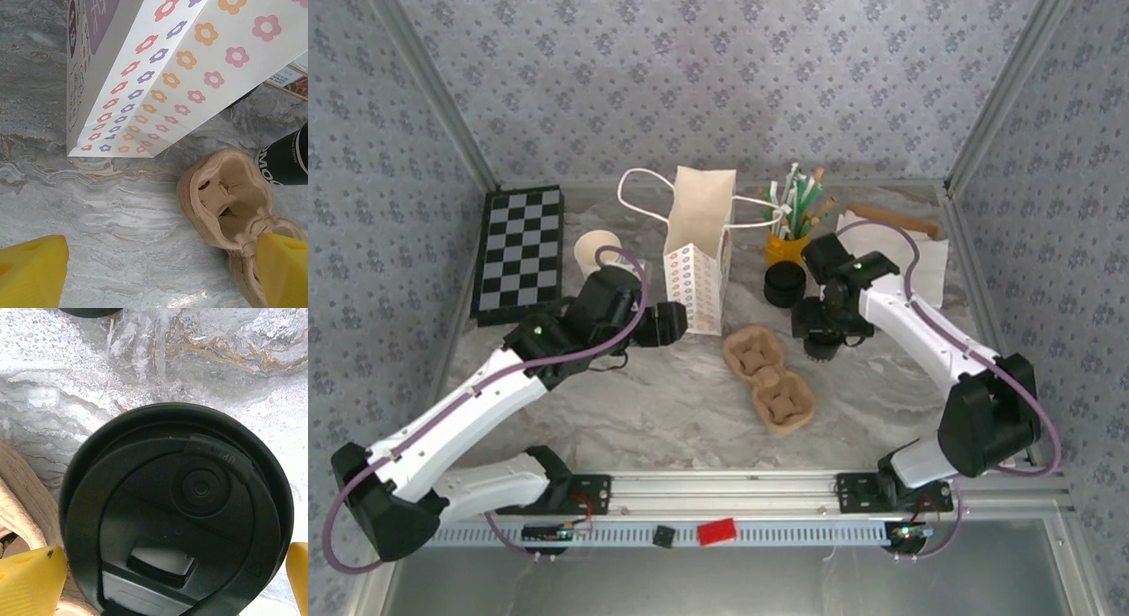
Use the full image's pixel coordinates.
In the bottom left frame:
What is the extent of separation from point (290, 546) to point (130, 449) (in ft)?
0.222

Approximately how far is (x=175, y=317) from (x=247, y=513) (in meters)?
0.156

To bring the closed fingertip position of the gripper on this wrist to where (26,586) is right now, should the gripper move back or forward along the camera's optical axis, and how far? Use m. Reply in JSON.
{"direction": "back", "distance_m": 0.018}

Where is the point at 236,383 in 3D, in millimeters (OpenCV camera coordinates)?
(62, -59, 184)

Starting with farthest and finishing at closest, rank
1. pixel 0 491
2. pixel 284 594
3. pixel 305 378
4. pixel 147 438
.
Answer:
1. pixel 284 594
2. pixel 305 378
3. pixel 0 491
4. pixel 147 438

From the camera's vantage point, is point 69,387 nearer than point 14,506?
No

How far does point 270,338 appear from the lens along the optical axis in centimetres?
17.5

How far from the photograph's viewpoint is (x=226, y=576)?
0.271 ft

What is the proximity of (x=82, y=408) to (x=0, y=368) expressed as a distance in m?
0.066

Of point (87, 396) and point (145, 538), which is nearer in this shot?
point (145, 538)

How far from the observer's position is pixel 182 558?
8.1 cm

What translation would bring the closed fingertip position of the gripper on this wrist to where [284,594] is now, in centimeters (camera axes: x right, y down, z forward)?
(11.4, 8.8, 13.1)

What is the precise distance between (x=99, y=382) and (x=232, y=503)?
0.493ft

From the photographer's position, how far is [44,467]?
8.27 inches

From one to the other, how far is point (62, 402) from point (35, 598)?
0.494ft

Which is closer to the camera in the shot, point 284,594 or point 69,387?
point 69,387

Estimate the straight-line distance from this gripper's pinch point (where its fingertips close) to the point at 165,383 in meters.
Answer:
0.134

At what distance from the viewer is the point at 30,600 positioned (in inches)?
3.01

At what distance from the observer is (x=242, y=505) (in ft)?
0.252

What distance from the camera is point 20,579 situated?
72 mm

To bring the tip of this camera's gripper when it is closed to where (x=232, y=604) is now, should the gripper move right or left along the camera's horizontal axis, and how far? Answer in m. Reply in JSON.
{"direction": "right", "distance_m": 0.019}

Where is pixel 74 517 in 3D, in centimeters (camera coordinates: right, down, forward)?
(-2.5, 1.8, 8.2)

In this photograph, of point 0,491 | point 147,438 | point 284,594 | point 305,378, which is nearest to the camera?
point 147,438

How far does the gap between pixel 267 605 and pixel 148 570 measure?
0.207 m

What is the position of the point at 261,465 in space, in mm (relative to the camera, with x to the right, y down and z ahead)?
(35, 1, 80)

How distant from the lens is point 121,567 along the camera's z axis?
0.084m

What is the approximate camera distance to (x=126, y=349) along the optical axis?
0.605 feet
